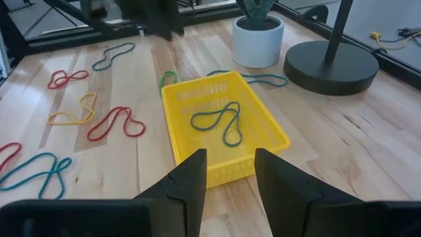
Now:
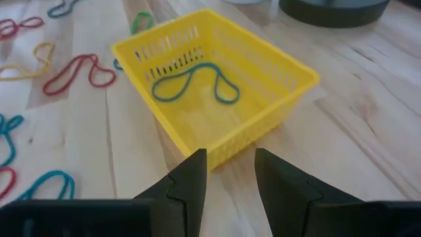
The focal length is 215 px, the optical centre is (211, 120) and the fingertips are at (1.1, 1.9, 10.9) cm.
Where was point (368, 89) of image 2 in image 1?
[353, 154]
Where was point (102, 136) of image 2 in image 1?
[132, 180]
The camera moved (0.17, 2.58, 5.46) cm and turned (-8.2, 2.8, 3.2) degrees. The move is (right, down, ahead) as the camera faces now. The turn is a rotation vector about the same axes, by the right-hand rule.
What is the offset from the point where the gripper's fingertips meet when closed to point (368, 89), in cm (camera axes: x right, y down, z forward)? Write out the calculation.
In image 1: (353, 154)
Lens distortion: small
Without the rotation = (353, 154) rotated by (8.2, -2.8, -3.2) degrees = (338, 115)
Shift in x = 338 − 368 = -30 px
Pixels from centre = 338 − 211 = 127 px
Depth = (focal length × move right − pixels from centre × move ahead) ÷ shift = (215 × 0.17 − 127 × 5.46) ÷ (-30) = (36.55 − 693.42) ÷ (-30) = -656.87 ÷ (-30) = 21.9 cm
Right of the camera ≈ 16.2 cm
Down from the camera ≈ -3.2 cm
Offset = (right, down, depth) − fingertips = (16.2, -3.2, 21.9) − (1.1, 1.9, 10.9) = (15.1, -5.1, 11.0) cm
Would closing now pinch that exact spot? no
